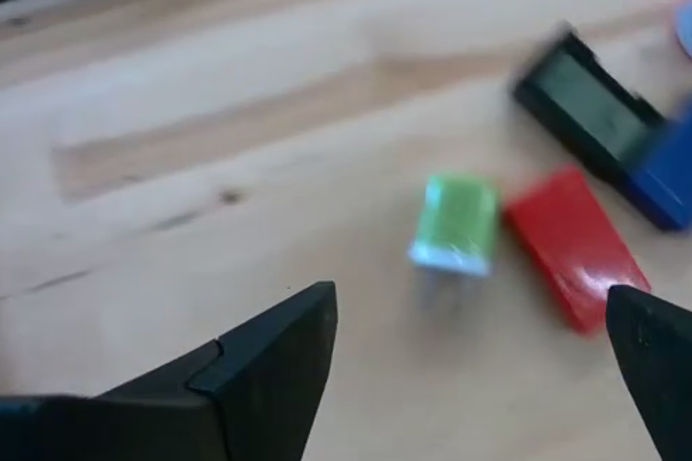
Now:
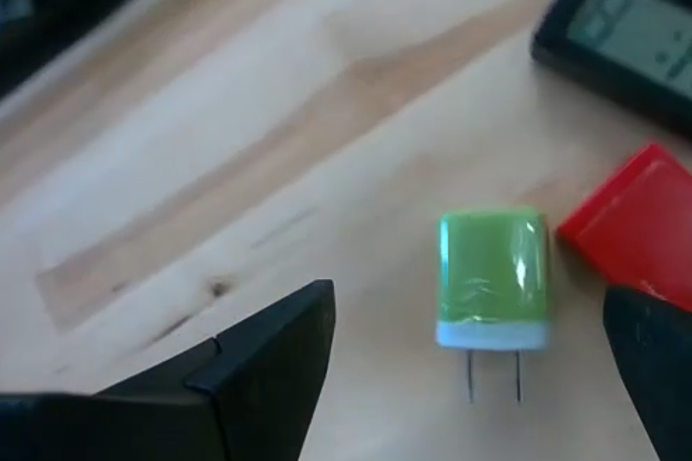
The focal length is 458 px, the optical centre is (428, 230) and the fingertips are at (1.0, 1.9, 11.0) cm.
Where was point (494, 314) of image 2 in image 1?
[461, 249]
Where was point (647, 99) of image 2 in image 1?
[577, 140]
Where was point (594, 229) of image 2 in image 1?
[528, 213]
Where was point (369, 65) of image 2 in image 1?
[392, 60]
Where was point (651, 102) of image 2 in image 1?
[579, 143]
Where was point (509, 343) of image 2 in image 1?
[470, 270]
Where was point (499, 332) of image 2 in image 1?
[463, 260]
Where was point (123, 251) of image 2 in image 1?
[142, 149]
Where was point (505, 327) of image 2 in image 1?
[467, 258]
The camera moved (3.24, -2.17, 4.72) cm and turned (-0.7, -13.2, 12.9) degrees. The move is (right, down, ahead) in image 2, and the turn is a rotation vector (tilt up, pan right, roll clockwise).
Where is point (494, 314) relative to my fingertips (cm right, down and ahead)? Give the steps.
Same point in image 1: (461, 249)
Lens distortion: small
Without the rotation = (461, 249) rotated by (0.7, 13.2, -12.9) degrees = (573, 224)
Disparity in y = 224 − 314 = -90 px
Pixels from centre = 224 − 230 = -6 px
Depth = (focal length × move down − pixels from centre × move ahead) / disparity = (458 × (-2.17) − (-6) × 4.72) / (-90) = (-993.86 − (-28.32)) / (-90) = -965.54 / (-90) = 10.7 cm
Right of the camera = (x − centre x) × depth / focal length = (494 − 428) × 10.7 / 458 = 1.5 cm
Down from the camera = (y − centre y) × depth / focal length = (314 − 230) × 10.7 / 458 = 2.0 cm
Offset = (right, down, depth) − fingertips = (1.5, 2.0, 10.7) − (1.0, 1.9, 11.0) = (0.5, 0.1, -0.3) cm
Would the fingertips close on that exact spot? yes
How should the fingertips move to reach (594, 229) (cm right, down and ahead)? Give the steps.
Same point in image 1: (528, 213)
Lens distortion: small
Without the rotation = (528, 213) rotated by (0.7, 13.2, -12.9) degrees = (638, 170)
Disparity in y = 170 − 229 = -59 px
Pixels from centre = 170 − 230 = -60 px
Depth = (focal length × move down − pixels from centre × move ahead) / disparity = (458 × (-2.17) − (-60) × 4.72) / (-59) = (-993.86 − (-283.2)) / (-59) = -710.66 / (-59) = 12.0 cm
Right of the camera = (x − centre x) × depth / focal length = (594 − 428) × 12.0 / 458 = 4.3 cm
Down from the camera = (y − centre y) × depth / focal length = (229 − 230) × 12.0 / 458 = 0.0 cm
Offset = (right, down, depth) − fingertips = (4.3, 0.0, 12.0) − (1.0, 1.9, 11.0) = (3.3, -1.9, 1.0) cm
Would the fingertips close on that exact spot? no
